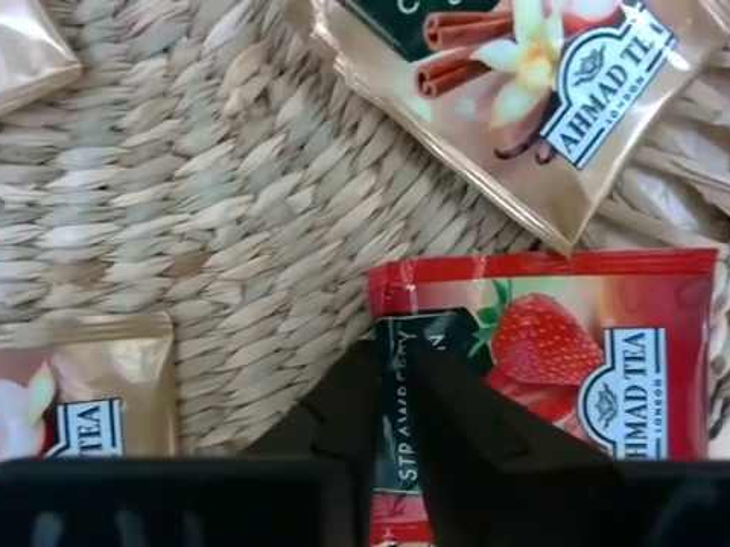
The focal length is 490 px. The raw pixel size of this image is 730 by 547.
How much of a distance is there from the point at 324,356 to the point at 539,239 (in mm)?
48

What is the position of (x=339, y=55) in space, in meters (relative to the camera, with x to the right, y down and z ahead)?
(-0.004, -0.037, 0.084)

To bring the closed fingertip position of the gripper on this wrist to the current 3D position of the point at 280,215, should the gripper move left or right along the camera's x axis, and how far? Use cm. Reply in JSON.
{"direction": "left", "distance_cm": 2.3}

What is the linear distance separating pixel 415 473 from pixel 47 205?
0.279 feet

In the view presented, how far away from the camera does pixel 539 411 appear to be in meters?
0.094

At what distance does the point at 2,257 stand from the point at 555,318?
0.340 feet

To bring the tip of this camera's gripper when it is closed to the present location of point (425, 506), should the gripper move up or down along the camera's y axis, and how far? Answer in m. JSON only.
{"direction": "down", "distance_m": 0.021}

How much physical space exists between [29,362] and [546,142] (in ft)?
0.344

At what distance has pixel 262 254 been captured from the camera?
0.310 feet

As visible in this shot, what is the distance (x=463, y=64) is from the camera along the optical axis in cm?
8.6

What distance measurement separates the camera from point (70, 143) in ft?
0.283

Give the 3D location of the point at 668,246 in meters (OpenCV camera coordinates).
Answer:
(0.063, -0.006, 0.104)

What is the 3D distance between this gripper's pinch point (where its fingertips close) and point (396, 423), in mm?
19

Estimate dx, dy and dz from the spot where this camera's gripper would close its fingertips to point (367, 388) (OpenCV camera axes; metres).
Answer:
(-0.006, -0.002, -0.030)

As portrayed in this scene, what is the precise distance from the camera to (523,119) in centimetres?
8.9

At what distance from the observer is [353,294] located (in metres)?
0.098

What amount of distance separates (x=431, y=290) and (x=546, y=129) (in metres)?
0.036

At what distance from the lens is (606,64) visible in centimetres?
9.0

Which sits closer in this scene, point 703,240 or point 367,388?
point 367,388

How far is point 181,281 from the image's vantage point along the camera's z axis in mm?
93

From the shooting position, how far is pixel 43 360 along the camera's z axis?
0.091 metres

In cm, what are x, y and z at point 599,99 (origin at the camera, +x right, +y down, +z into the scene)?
(4.3, -3.2, 9.1)

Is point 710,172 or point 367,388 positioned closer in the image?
point 367,388
